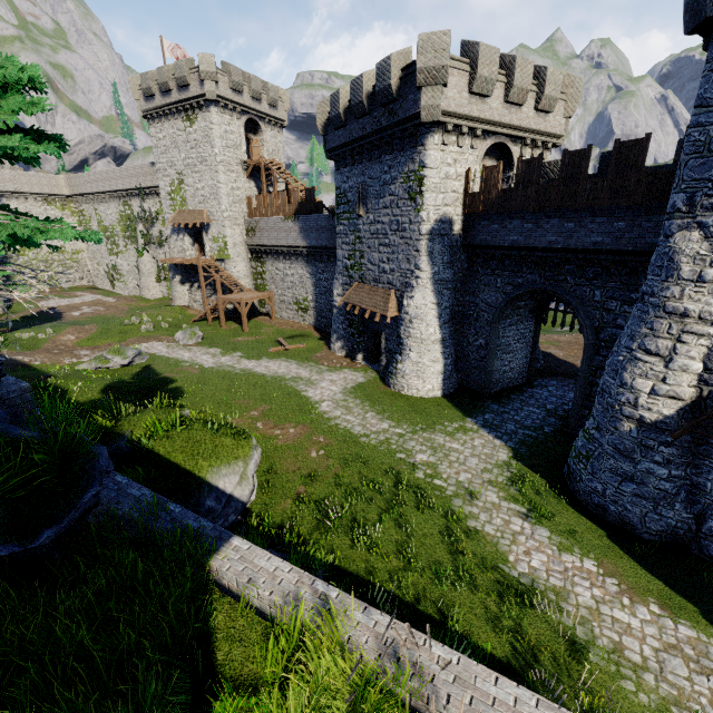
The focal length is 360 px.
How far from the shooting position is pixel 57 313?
134 feet

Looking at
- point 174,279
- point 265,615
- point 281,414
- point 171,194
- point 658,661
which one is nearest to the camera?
point 265,615

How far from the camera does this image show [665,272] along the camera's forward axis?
1012 centimetres

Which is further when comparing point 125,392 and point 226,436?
point 125,392

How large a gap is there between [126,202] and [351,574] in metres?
54.5

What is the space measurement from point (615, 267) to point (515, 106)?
10.6 meters

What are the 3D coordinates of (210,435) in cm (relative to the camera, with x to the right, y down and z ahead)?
(-431, 231, 1048)

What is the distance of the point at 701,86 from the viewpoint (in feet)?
29.8

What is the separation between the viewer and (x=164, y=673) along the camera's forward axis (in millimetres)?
3533

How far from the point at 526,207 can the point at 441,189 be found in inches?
168

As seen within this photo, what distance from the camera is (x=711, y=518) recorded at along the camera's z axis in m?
10.3

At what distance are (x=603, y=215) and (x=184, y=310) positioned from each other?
39.8 m

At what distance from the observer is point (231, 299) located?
33.0 metres

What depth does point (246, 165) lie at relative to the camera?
3628 cm

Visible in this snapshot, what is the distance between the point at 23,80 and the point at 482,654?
541 inches

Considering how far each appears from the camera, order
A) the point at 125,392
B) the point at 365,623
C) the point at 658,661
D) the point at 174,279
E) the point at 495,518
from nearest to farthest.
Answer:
the point at 365,623 < the point at 658,661 < the point at 495,518 < the point at 125,392 < the point at 174,279

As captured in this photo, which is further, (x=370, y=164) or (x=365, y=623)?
(x=370, y=164)

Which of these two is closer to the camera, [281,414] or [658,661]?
[658,661]

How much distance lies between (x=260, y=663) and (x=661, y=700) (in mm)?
8938

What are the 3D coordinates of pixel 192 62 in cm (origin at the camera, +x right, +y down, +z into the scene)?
(-1475, -2635, 3200)

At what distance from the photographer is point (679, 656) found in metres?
8.11

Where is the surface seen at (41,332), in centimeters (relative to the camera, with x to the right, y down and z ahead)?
(-2807, -214, 3180)

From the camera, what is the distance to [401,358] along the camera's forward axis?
2098 centimetres
